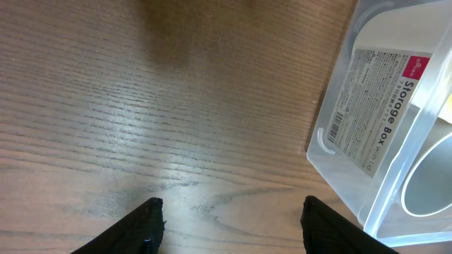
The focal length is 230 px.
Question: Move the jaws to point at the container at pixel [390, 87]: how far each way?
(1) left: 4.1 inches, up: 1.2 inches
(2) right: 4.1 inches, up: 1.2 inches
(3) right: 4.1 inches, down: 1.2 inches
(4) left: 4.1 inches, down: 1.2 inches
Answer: (2)

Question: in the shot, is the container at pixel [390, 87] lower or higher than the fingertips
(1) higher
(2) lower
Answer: (1)

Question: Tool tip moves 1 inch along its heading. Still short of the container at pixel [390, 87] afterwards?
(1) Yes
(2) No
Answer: (1)

